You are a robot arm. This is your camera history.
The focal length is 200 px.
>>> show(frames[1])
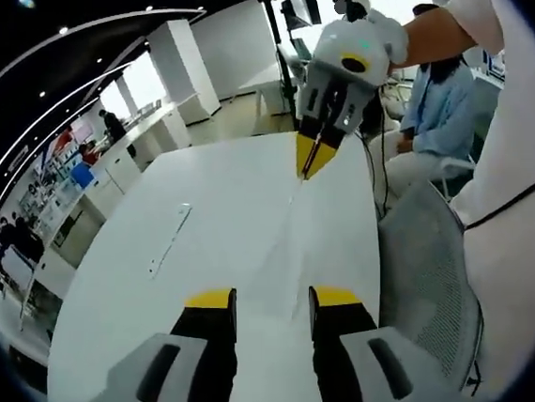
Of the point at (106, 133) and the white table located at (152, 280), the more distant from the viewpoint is the point at (106, 133).
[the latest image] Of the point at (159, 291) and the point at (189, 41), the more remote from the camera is the point at (189, 41).
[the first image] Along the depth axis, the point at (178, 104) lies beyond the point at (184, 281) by two hundred forty-eight centimetres.
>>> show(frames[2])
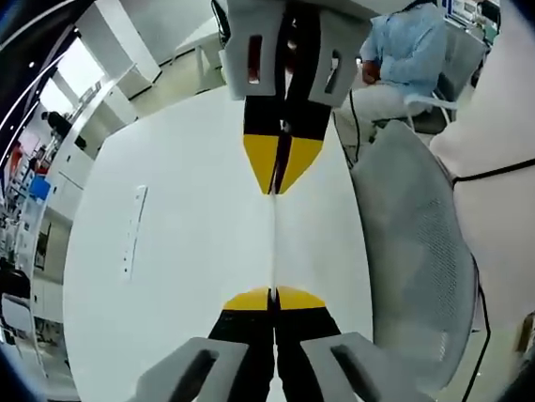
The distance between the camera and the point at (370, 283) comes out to thirty centimetres.
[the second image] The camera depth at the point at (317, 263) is thirty-four centimetres.
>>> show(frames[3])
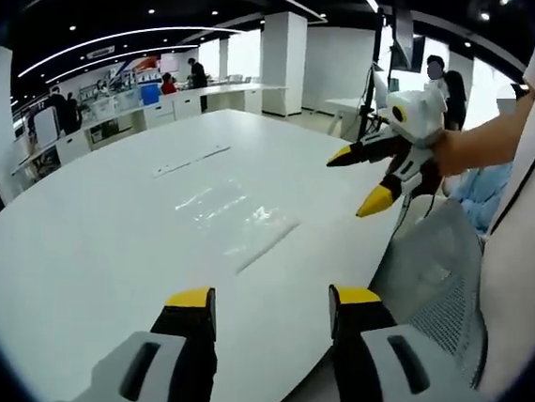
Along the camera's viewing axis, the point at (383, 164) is sixty-three centimetres out.
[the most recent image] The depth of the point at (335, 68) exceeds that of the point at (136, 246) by three hundred forty-three centimetres.
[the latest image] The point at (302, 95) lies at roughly four hundred sixty-two centimetres from the camera.
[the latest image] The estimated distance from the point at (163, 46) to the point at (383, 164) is seven hundred sixty-five centimetres.
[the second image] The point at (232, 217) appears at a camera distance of forty-three centimetres.
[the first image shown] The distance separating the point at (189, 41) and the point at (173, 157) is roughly three hundred ninety-one centimetres.
